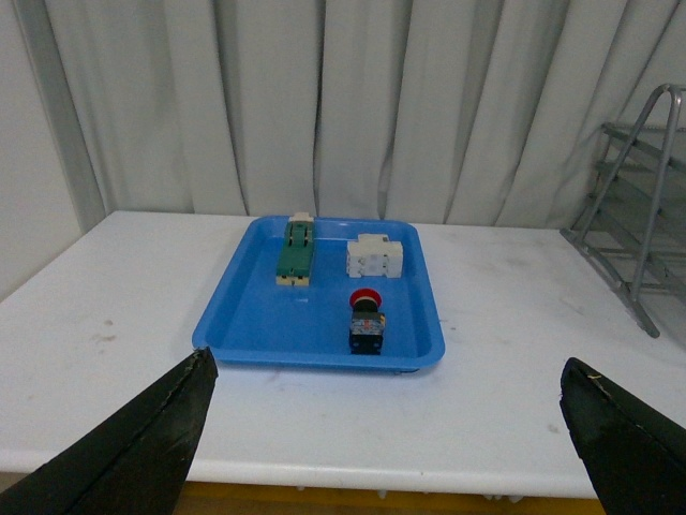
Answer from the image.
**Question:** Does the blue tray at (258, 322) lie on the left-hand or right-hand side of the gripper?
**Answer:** Left

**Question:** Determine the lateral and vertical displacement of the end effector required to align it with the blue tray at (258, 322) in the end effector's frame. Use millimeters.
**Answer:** Left by 109 millimeters, then down by 249 millimeters

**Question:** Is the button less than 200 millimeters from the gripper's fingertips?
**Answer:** No

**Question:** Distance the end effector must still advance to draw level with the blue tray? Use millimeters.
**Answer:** 334 millimeters

